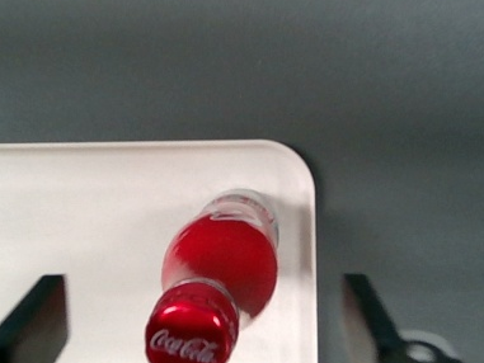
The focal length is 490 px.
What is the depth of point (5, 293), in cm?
33.8
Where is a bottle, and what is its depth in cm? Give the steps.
Pixel: (219, 269)
Opposite edges: (165, 254), (254, 315)
Size in pixels = sqrt((254 - 165)**2 + (315 - 254)**2) = 108 px
Physical size ~ 4.6 cm
Distance from the camera = focal length * physical size / size in pixels = 490 * 4.6 / 108 = 20.9 cm
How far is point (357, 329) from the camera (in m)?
0.12
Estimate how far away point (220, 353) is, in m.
0.16
